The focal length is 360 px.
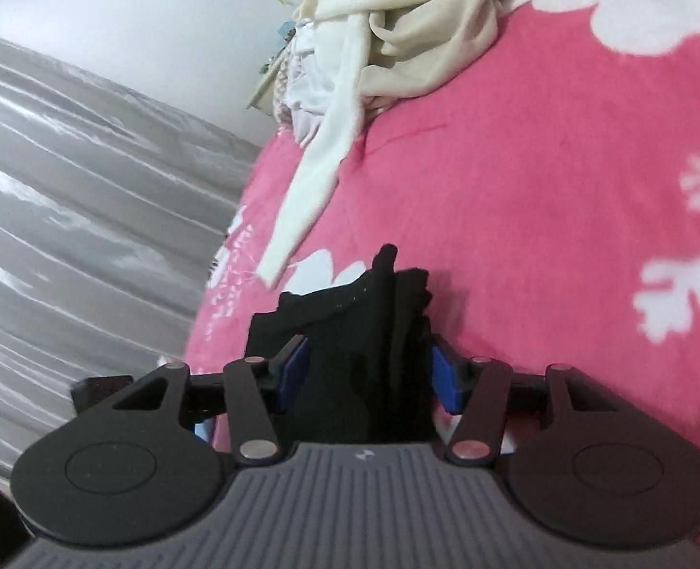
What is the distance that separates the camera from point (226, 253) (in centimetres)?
66.3

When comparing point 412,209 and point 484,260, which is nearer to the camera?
point 484,260

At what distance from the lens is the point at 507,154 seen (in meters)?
0.170

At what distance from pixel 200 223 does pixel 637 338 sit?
160.5 centimetres

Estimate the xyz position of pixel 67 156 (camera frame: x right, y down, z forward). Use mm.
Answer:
(-1229, -526, 1108)

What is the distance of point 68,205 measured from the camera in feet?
3.698

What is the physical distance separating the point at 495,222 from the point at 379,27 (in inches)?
9.44

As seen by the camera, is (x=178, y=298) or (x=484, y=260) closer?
(x=484, y=260)

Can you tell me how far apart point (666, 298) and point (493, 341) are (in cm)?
7.6

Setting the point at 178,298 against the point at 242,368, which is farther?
the point at 178,298

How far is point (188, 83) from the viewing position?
1.379m

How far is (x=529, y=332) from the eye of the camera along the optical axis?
129 millimetres

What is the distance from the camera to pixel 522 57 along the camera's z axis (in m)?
0.180

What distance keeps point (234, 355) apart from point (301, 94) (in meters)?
0.389

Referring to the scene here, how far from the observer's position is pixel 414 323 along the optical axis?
0.143 m

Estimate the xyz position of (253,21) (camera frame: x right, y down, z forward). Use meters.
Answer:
(-0.447, -1.169, 1.244)

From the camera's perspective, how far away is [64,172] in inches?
43.53

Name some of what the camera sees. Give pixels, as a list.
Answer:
- garment (358,348)
